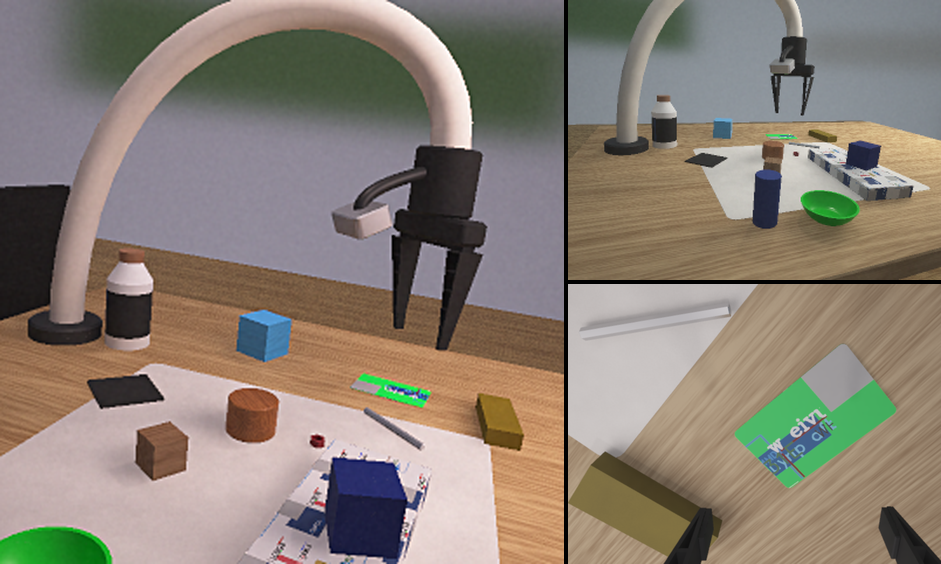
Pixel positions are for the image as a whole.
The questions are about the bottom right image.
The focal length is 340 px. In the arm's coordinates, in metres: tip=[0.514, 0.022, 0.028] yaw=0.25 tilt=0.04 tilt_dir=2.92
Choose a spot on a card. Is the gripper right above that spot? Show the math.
Card: at (816, 418)
Spot straight below the gripper: (793, 448)
Error right in the image ≈ 0.013 m
Error up in the image ≈ 0.020 m
Image right, in the arm's axes = (cos(yaw), sin(yaw)) = (cos(0.25), sin(0.25)) = (0.969, 0.247)
Image up, in the arm's axes = (-sin(yaw), cos(yaw)) = (-0.247, 0.969)
Move = error right · image right + error up · image up = 0.013 · (0.969, 0.247) + 0.020 · (-0.247, 0.969) = (0.008, 0.023) m
Goal = tip + move = (0.514, 0.022) + (0.008, 0.023) = (0.522, 0.045) m
Length of the move = √(0.008² + 0.023²) = 0.024 m
Lined up (within 0.02 m)? 0.024 ≥ 0.02, so no
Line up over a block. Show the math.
Block: at (635, 504)
Spot straight below the gripper: (793, 448)
Error right in the image ≈ -0.098 m
Error up in the image ≈ -0.032 m
Image right, in the arm's axes = (cos(yaw), sin(yaw)) = (cos(0.25), sin(0.25)) = (0.969, 0.247)
Image up, in the arm's axes = (-sin(yaw), cos(yaw)) = (-0.247, 0.969)
Move = error right · image right + error up · image up = -0.098 · (0.969, 0.247) + (-0.032) · (-0.247, 0.969) = (-0.087, -0.055) m
Goal = tip + move = (0.514, 0.022) + (-0.087, -0.055) = (0.427, -0.033) m
Length of the move = √((-0.087)² + (-0.055)²) = 0.103 m
Lined up already (within 0.02 m)? 0.103 ≥ 0.02, so no
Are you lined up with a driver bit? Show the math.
Driver bit: at (656, 322)
Spot straight below the gripper: (793, 448)
Error right in the image ≈ -0.073 m
Error up in the image ≈ 0.077 m
Image right, in the arm's axes = (cos(yaw), sin(yaw)) = (cos(0.25), sin(0.25)) = (0.969, 0.247)
Image up, in the arm's axes = (-sin(yaw), cos(yaw)) = (-0.247, 0.969)
Move = error right · image right + error up · image up = -0.073 · (0.969, 0.247) + 0.077 · (-0.247, 0.969) = (-0.090, 0.057) m
Goal = tip + move = (0.514, 0.022) + (-0.090, 0.057) = (0.424, 0.079) m
Length of the move = √((-0.090)² + 0.057²) = 0.107 m
Lined up (within 0.02 m)? 0.107 ≥ 0.02, so no
